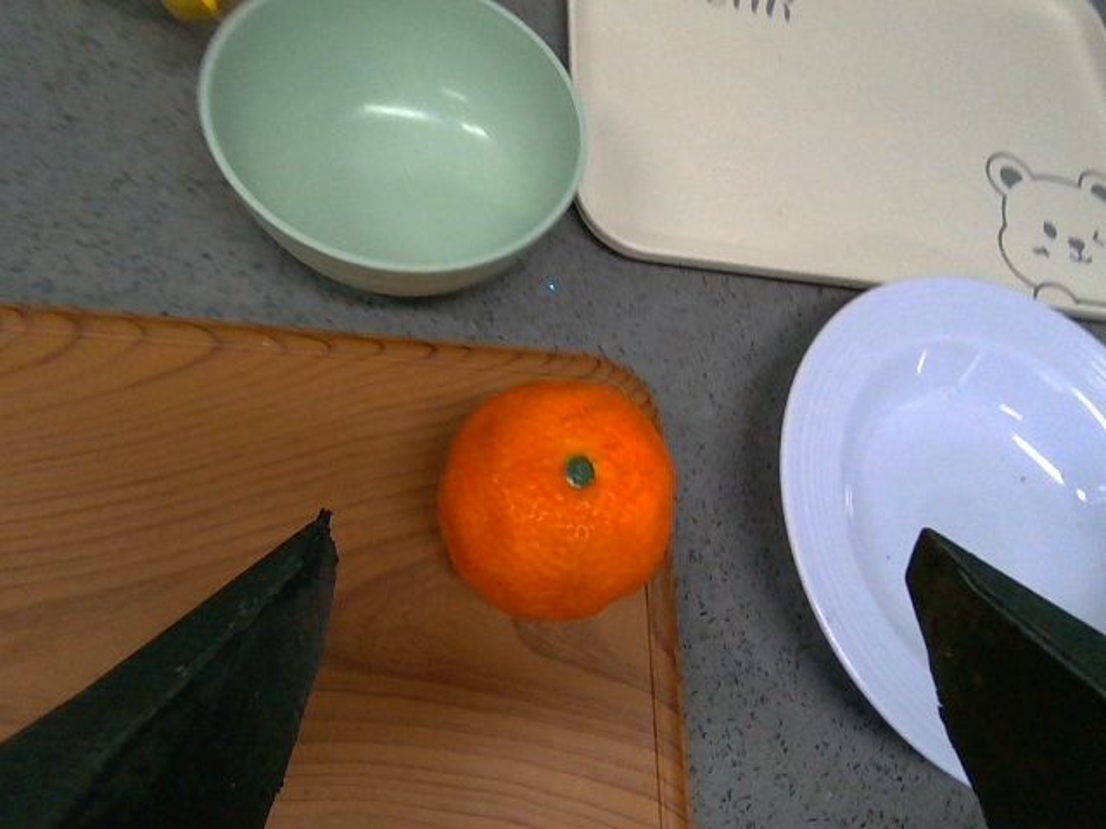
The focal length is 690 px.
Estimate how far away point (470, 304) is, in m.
0.287
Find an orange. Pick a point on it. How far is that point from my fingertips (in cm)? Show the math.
Where the fingertips would meet: pixel (622, 549), depth ≈ 10.2 cm
Orange: pixel (557, 501), depth ≈ 18.2 cm
Forward = object depth - fingertip depth = 18.2 - 10.2 = 8.0 cm
Right of the fingertips ≈ -0.9 cm
Down from the fingertips ≈ 0.2 cm
Distance = √(forward² + right² + down²) = √(8.0² + (-0.9)² + 0.2²) = 8.1 cm
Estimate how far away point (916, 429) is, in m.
0.307
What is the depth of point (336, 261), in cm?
21.8
